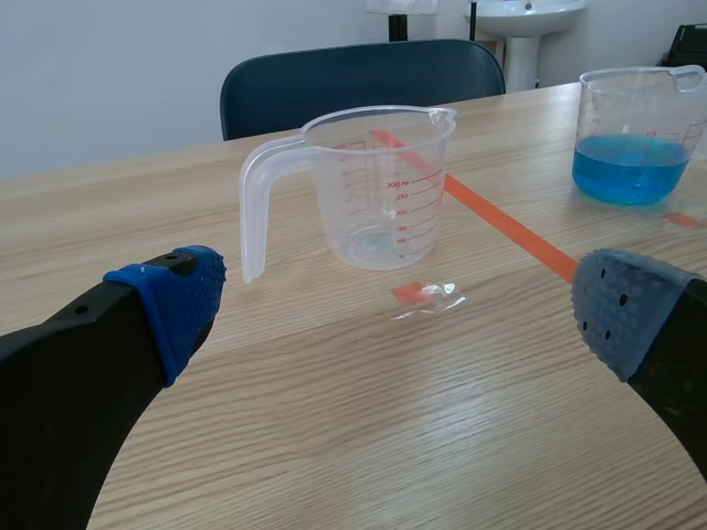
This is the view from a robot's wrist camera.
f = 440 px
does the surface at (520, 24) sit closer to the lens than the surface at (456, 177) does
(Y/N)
N.
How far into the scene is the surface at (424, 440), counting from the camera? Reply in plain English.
The camera sees the surface at (424, 440) at a depth of 18.0 cm.
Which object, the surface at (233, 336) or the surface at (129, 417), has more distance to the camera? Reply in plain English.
Of the surface at (233, 336) and the surface at (129, 417), the camera is farther from the surface at (233, 336).
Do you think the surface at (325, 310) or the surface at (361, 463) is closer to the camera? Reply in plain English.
Of the surface at (361, 463) and the surface at (325, 310), the one nearer the lens is the surface at (361, 463).
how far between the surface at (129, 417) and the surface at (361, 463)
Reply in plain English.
The vector from the surface at (129, 417) to the surface at (361, 463) has a length of 11.4 cm.
